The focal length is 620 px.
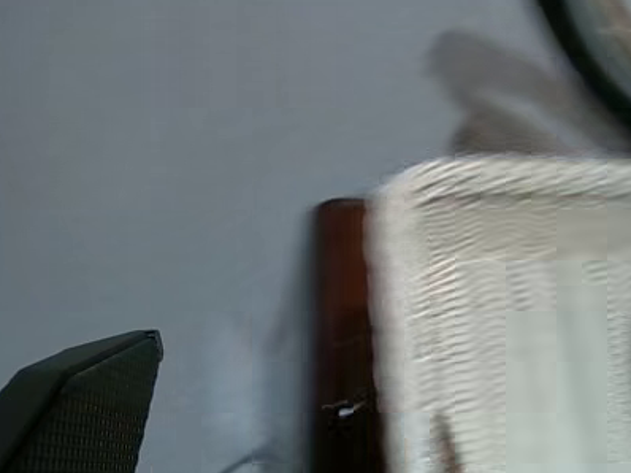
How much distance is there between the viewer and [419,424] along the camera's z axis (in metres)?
0.24

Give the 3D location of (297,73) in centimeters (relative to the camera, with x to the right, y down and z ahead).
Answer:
(-2.2, -19.8, 78.0)

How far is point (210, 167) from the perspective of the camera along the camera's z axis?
727 mm

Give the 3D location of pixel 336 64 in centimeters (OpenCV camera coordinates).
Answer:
(2.7, -21.2, 78.4)

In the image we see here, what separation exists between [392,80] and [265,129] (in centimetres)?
16.8

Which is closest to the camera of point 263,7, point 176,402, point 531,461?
point 531,461

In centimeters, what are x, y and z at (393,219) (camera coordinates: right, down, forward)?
(3.4, -0.7, 27.3)

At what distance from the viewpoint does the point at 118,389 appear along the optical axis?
0.311 ft

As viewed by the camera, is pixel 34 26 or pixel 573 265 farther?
pixel 34 26

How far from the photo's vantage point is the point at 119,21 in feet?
2.71

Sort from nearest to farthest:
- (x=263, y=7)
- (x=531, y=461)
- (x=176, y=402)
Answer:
(x=531, y=461) → (x=176, y=402) → (x=263, y=7)

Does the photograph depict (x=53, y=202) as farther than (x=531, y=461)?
Yes

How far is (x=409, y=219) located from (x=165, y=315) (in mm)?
436

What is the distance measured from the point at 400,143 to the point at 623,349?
462 mm

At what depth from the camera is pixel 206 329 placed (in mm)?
639

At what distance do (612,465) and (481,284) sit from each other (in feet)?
0.36

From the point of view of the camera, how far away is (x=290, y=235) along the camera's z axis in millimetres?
685

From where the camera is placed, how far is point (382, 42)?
31.33 inches

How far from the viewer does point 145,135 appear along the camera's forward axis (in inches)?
29.52

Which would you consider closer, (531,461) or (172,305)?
(531,461)

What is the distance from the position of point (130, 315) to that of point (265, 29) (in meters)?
0.40

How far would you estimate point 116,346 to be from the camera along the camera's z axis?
0.10 metres
